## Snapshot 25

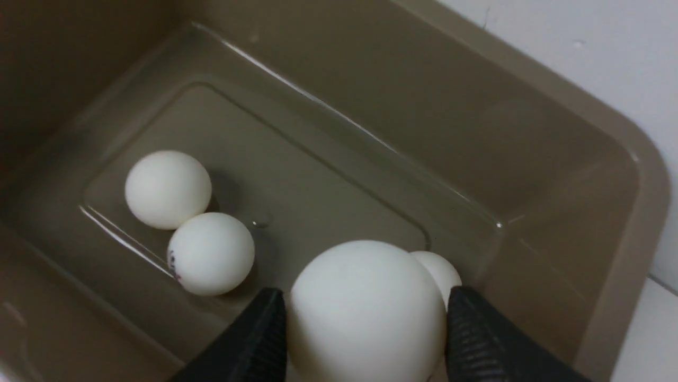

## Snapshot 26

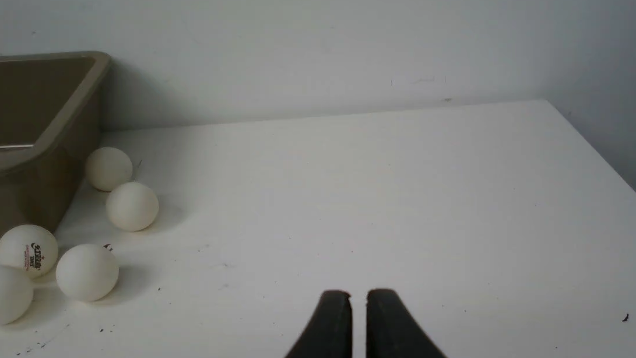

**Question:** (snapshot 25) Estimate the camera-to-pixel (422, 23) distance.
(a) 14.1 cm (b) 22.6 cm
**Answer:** (b)

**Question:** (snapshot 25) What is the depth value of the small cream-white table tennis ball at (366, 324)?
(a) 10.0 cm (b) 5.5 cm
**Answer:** (a)

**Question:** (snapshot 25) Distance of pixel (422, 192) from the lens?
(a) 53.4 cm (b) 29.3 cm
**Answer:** (b)

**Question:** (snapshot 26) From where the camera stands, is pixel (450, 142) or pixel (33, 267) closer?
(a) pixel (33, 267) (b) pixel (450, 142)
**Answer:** (a)

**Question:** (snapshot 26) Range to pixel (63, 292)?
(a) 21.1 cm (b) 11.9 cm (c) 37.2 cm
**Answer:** (c)

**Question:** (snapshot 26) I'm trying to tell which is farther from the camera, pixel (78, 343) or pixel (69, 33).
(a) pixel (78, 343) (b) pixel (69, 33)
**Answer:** (b)

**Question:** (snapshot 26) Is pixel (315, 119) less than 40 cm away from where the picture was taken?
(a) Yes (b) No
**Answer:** (b)

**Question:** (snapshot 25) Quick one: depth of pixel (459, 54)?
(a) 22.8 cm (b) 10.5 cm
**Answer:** (a)

